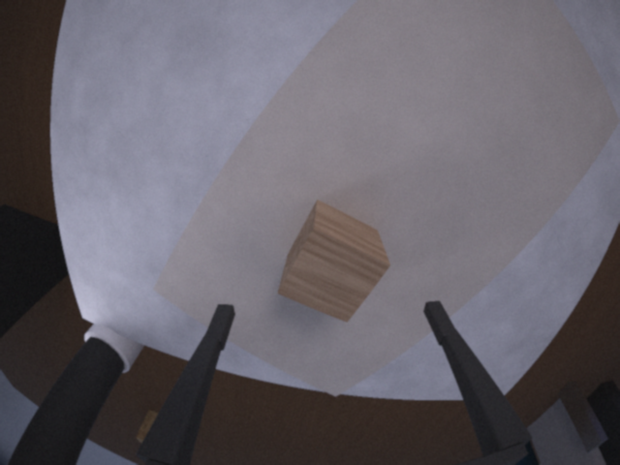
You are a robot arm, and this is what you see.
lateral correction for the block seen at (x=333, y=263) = Right: 0.004 metres
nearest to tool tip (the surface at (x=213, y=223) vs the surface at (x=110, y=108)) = The surface at (x=213, y=223)
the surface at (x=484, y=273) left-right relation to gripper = Right
